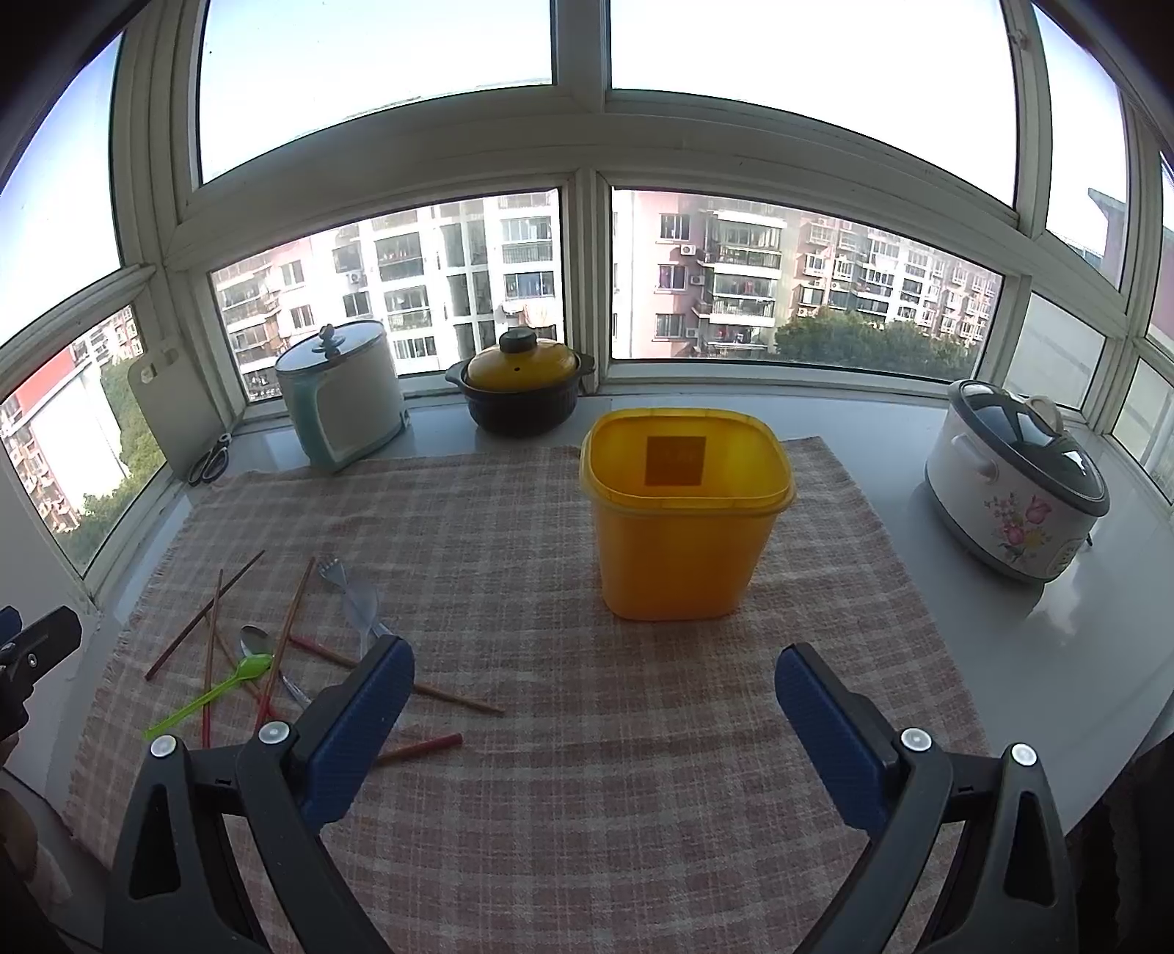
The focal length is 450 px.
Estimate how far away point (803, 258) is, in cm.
58.8
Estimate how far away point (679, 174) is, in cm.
47.0
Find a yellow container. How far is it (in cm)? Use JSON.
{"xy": [682, 561], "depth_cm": 30.8}
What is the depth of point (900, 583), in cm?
37.7
